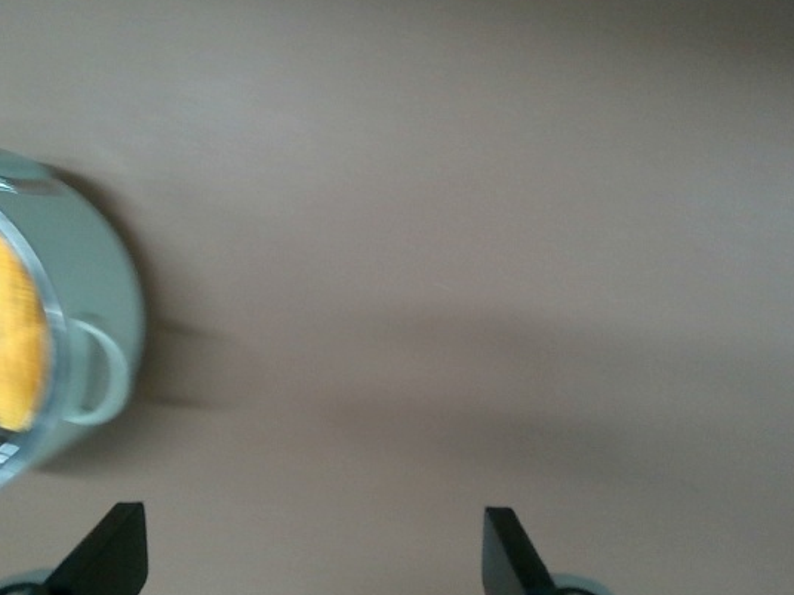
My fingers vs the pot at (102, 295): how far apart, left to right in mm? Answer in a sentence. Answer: The left/right gap between the gripper fingers and the pot at (102, 295) measures 170 mm to the left.
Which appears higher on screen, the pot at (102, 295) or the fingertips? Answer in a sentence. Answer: The pot at (102, 295) is higher in the image.
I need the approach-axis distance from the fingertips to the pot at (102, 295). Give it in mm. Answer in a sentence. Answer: The along-axis distance from the fingertips to the pot at (102, 295) works out to 255 mm.
